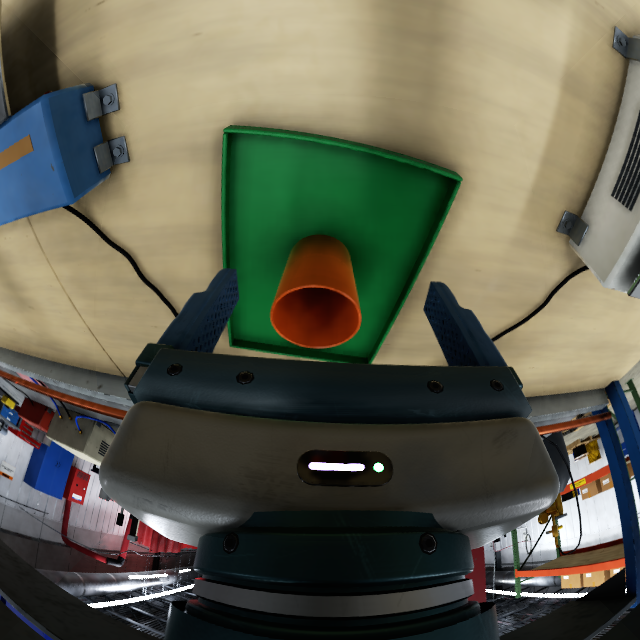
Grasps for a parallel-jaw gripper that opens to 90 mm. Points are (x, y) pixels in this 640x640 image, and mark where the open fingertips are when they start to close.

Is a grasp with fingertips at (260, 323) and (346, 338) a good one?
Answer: No

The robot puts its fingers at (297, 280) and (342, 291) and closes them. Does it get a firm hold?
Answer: No

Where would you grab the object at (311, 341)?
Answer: [[266, 291], [368, 298]]

